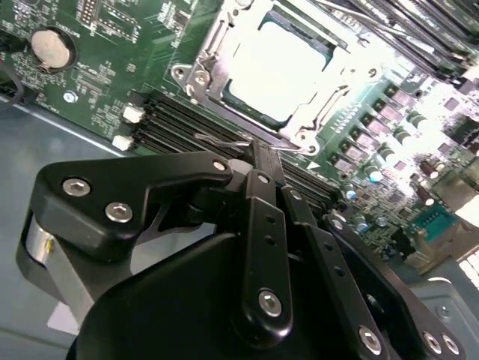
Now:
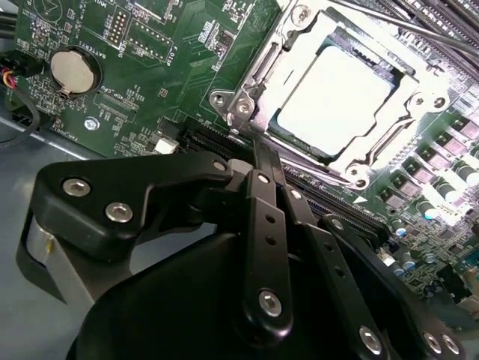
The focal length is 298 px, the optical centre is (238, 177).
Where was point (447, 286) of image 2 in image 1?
[398, 247]
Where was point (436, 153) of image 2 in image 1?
[373, 119]
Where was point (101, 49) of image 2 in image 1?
[75, 29]
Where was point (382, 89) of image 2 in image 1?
[318, 60]
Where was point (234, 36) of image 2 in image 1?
[188, 16]
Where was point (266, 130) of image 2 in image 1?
[221, 99]
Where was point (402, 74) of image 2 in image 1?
[334, 46]
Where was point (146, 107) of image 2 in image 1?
[117, 81]
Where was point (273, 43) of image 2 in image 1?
[221, 21]
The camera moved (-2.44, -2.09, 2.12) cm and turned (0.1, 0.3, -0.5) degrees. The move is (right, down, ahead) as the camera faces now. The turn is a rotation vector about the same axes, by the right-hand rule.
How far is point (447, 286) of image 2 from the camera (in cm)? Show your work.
Same point in image 1: (398, 247)
Lens distortion: small
With the camera's turn undone = (398, 247) rotated by (-0.1, -0.3, 0.5) degrees = (395, 249)
Parallax in x = 395 − 447 = -52 px
Pixels from centre = 395 − 238 = 157 px
Depth = (focal length × move right − pixels from centre × move ahead) / parallax = (298 × (-2.44) − 157 × 2.12) / (-52) = (-727.12 − 332.84) / (-52) = -1059.96 / (-52) = 20.4 cm
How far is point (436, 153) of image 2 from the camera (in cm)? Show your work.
Same point in image 1: (373, 119)
Lens distortion: small
With the camera's turn undone = (373, 119) rotated by (-0.1, -0.3, 0.5) degrees = (372, 121)
Parallax in x = 372 − 436 = -64 px
Pixels from centre = 372 − 238 = 134 px
Depth = (focal length × move right − pixels from centre × move ahead) / parallax = (298 × (-2.44) − 134 × 2.12) / (-64) = (-727.12 − 284.08) / (-64) = -1011.2 / (-64) = 15.8 cm
